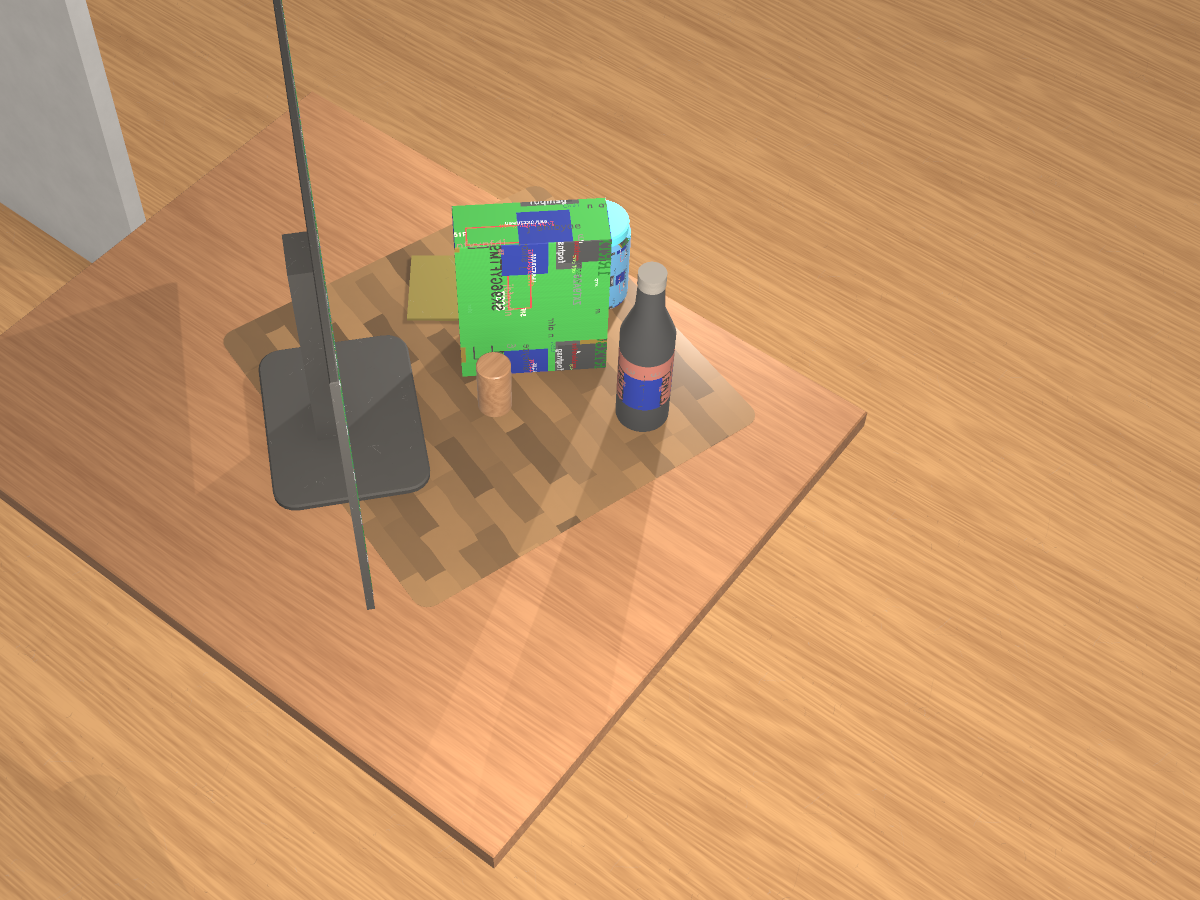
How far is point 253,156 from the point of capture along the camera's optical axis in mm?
2121

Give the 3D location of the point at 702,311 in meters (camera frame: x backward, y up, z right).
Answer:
(-3.015, 0.247, 0.183)

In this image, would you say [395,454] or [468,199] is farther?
[468,199]

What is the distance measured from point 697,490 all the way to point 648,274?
10.31 inches

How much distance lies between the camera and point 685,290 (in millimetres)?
3043

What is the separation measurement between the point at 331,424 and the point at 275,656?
271 mm

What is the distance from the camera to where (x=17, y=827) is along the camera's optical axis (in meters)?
2.412

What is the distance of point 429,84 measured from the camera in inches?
131.59

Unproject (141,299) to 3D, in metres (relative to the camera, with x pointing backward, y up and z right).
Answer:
(-1.978, 0.176, -0.537)

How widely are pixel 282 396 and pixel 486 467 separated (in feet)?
0.808

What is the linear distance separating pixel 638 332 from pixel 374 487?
0.331 m

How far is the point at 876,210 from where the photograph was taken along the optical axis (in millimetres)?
3173

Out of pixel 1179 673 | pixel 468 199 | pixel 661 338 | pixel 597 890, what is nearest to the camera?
pixel 661 338

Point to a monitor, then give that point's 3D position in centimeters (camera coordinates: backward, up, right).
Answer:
(364, 382), at (-190.2, 7.6, -26.5)

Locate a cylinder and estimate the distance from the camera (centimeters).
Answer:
(494, 384), 184.1 centimeters

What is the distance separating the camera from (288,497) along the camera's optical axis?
180.7cm

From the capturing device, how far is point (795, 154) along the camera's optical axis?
3254mm

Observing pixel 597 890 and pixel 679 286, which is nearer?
pixel 597 890

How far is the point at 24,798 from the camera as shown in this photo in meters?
2.438
